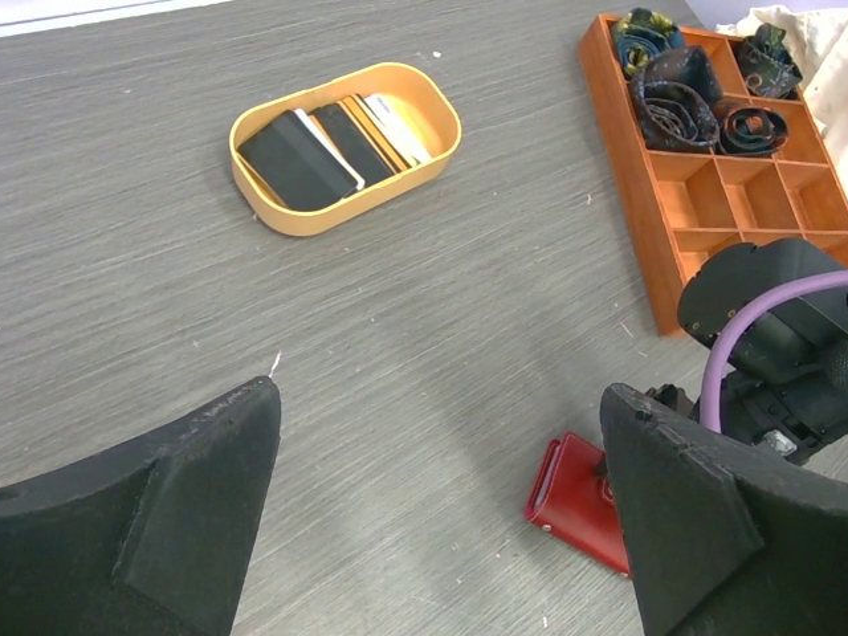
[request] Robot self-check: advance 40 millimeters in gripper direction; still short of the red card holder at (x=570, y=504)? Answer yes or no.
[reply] yes
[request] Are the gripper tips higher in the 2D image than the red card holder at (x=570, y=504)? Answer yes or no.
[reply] Yes.
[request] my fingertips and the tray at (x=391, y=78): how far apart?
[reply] Approximately 426 millimeters.
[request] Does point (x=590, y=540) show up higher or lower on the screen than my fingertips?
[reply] Point (x=590, y=540) is lower in the frame.
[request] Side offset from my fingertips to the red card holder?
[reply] 94 millimeters right to line up with the red card holder.
